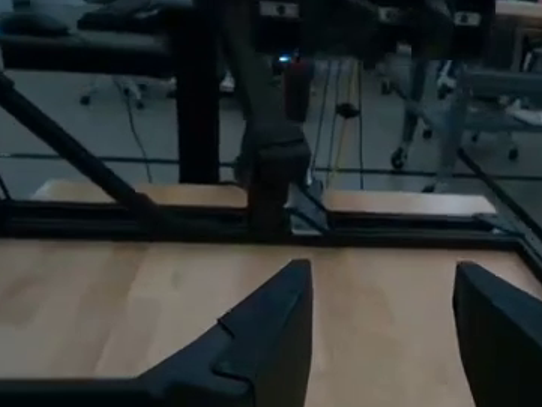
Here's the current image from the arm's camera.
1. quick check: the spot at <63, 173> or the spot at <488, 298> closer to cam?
the spot at <488, 298>
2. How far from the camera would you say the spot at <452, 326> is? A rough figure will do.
53 cm
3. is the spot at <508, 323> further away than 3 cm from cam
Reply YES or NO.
YES
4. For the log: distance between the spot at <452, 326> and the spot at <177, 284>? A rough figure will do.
32 cm
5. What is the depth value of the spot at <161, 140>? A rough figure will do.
318 cm
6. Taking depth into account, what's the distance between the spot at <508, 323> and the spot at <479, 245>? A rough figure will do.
67 cm
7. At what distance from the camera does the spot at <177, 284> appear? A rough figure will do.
60 cm
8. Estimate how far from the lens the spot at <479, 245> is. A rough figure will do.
68 cm
